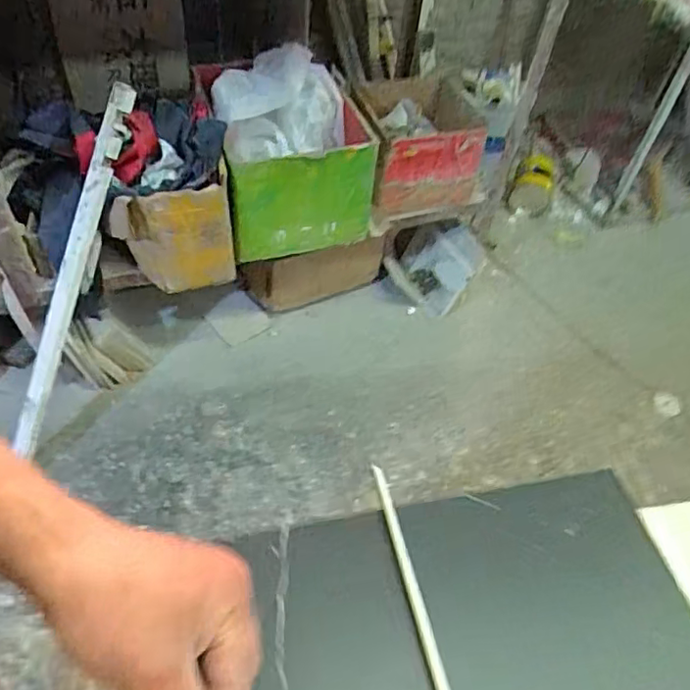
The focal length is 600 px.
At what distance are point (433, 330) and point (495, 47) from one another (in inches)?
48.36

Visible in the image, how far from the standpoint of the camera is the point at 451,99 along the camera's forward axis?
1.706 m

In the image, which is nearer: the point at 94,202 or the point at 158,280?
the point at 94,202

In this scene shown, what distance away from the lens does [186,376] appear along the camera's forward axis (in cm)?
162.2

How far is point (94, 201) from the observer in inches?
48.14

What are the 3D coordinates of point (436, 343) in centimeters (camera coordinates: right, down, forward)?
(26.5, -0.4, 174.9)

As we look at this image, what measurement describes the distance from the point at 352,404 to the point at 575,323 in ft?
2.457

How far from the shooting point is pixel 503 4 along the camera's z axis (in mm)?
2046

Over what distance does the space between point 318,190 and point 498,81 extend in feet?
3.484

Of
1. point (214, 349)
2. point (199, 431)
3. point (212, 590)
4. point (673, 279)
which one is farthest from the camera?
point (673, 279)

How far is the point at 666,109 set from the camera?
182.4 centimetres

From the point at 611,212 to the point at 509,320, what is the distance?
2.342 ft

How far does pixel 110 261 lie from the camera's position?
4.401 feet

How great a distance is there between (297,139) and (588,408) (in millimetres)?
1037

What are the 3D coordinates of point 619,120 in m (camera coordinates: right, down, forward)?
(1.060, -0.867, 2.328)

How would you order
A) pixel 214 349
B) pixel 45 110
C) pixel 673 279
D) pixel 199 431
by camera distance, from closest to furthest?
pixel 45 110, pixel 199 431, pixel 214 349, pixel 673 279

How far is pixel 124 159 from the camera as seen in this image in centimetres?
126.7

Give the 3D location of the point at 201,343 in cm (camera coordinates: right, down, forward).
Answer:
(-39.4, -0.4, 165.9)

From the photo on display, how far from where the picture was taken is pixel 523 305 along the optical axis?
1811 mm

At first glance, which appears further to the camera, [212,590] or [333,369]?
[333,369]

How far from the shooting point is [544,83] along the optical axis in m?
2.296

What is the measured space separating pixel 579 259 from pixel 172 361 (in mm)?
1364

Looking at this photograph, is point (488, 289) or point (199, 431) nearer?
point (199, 431)
